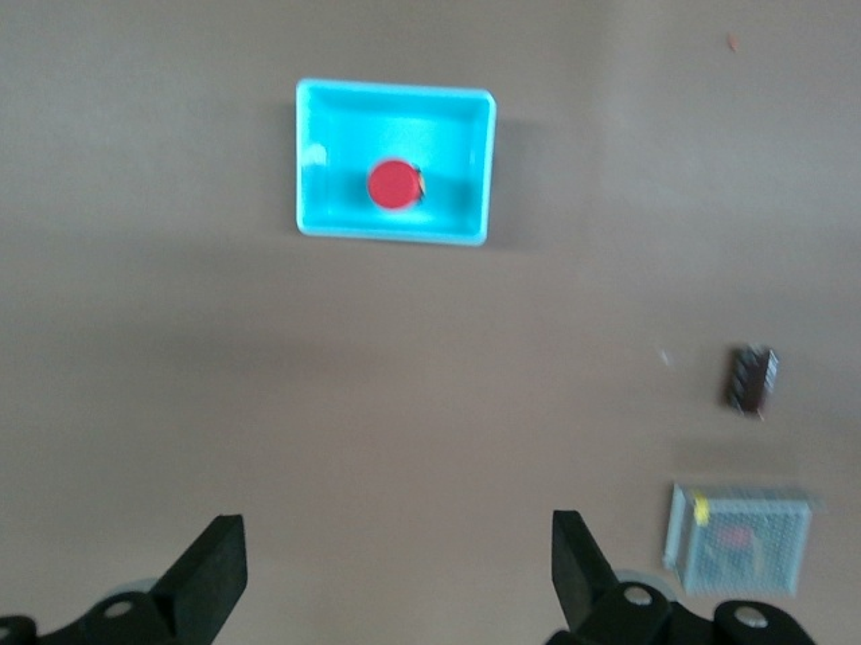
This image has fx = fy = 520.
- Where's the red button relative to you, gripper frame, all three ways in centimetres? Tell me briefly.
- You'd move 1.8 cm left, 15.0 cm up and 23.0 cm forward.
